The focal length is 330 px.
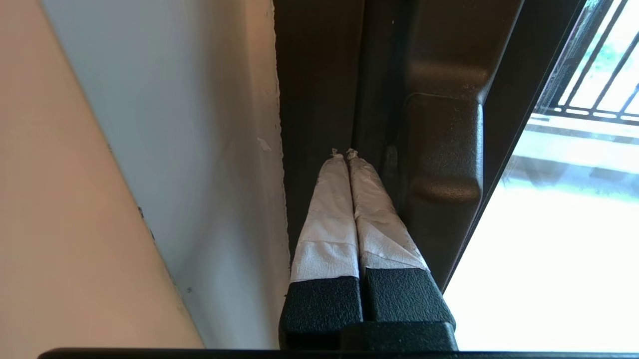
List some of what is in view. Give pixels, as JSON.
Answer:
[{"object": "pale wall", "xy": [199, 150]}]

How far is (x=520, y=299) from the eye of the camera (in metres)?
1.242

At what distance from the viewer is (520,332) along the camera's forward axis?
1151mm

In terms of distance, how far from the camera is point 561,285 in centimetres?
128.0

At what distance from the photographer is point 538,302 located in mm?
1231

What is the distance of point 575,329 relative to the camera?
115.5 cm

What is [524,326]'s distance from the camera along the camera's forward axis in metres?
1.165

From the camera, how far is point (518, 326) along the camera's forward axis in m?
1.166
